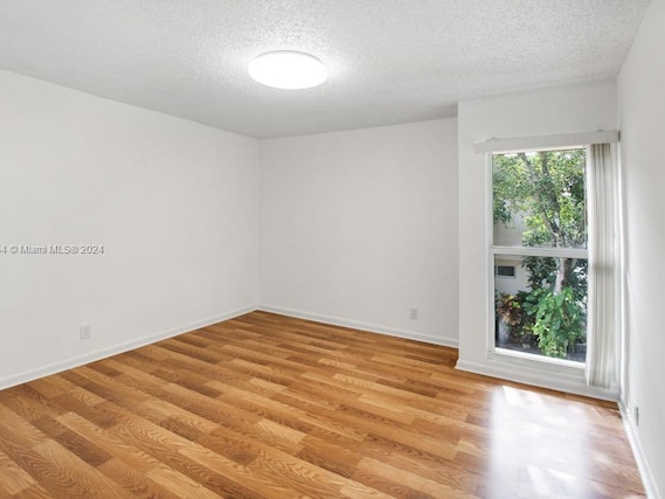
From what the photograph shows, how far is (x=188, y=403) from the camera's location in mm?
2667

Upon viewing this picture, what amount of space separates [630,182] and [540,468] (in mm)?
1849

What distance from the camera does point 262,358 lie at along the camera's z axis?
11.8 feet

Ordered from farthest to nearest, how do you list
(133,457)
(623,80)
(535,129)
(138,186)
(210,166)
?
(210,166), (138,186), (535,129), (623,80), (133,457)

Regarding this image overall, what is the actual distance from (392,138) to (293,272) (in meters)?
2.21

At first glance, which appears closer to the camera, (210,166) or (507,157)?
(507,157)

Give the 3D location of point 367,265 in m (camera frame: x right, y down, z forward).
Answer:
(0.43, 0.20, 4.52)

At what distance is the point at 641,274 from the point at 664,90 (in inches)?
41.3

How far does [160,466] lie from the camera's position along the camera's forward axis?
1.97 meters

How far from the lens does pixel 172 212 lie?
4.12 m

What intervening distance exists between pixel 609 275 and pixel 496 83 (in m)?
1.72

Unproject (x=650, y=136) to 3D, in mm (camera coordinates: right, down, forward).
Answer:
(1608, -574, 1881)

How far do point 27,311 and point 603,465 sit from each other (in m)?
4.18

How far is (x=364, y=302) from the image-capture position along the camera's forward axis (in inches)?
180

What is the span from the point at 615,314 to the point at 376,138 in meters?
2.90

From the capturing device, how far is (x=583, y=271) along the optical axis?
3030mm

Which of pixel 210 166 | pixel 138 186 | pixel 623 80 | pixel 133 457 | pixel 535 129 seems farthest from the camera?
pixel 210 166

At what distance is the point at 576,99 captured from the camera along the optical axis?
2922 millimetres

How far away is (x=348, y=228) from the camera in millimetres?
4642

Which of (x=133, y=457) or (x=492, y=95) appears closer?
(x=133, y=457)

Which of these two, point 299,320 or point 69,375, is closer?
point 69,375

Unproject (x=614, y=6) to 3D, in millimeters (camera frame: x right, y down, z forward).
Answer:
(1432, -1238, 1888)

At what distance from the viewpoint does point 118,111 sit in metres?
3.53
